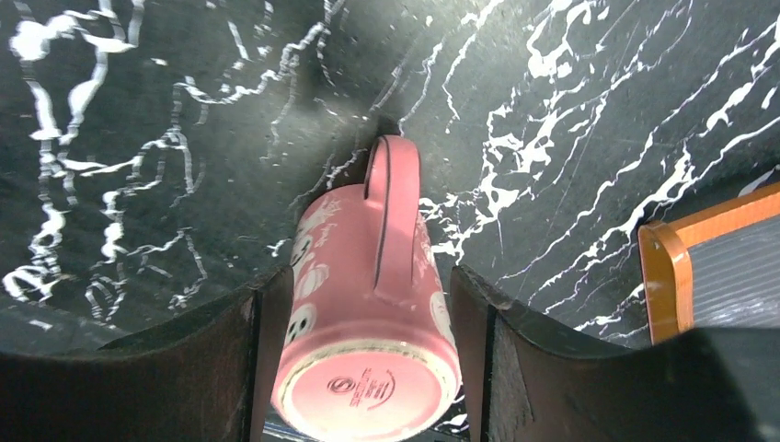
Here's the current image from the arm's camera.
Figure out the distance from the fingertips to the mug at <368, 367>. (Unit: mm) Leave out the unit. Answer: 42
